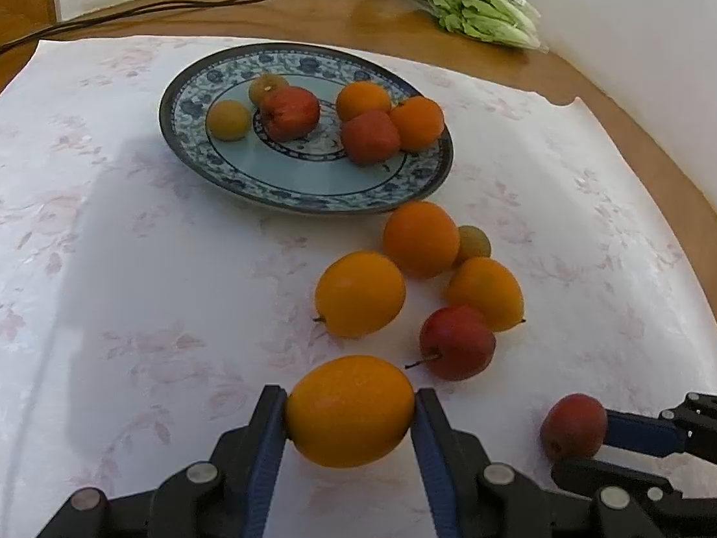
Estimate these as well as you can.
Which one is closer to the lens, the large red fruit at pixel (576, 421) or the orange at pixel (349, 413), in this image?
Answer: The orange is closer to the camera.
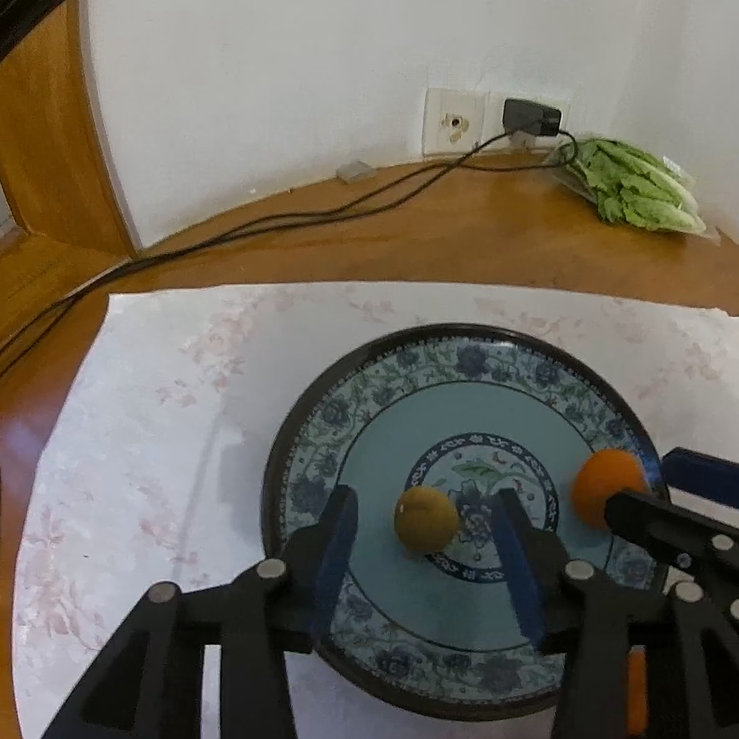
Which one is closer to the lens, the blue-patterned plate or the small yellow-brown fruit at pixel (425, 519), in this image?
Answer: The small yellow-brown fruit is closer to the camera.
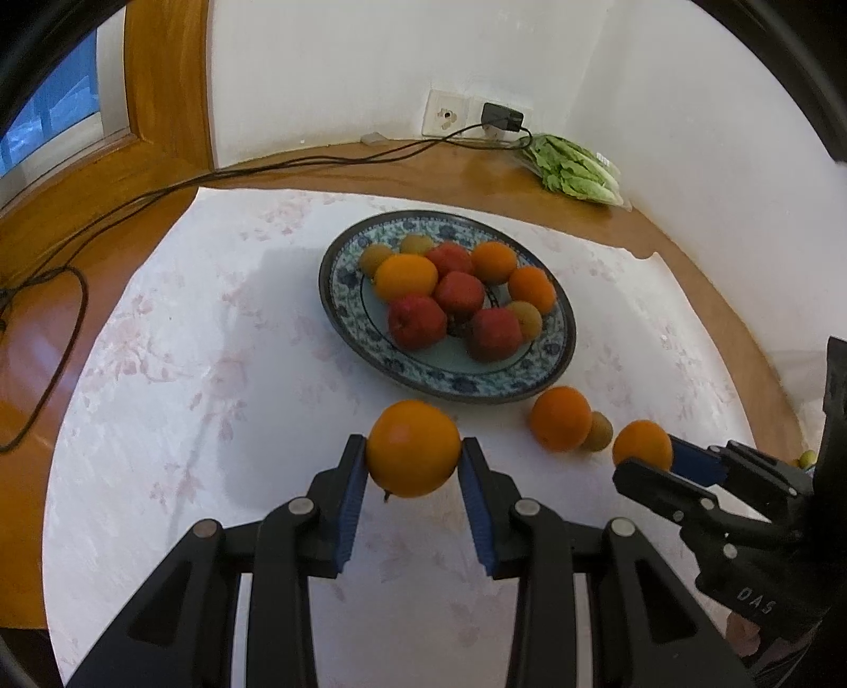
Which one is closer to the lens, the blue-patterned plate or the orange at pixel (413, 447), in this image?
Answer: The orange is closer to the camera.
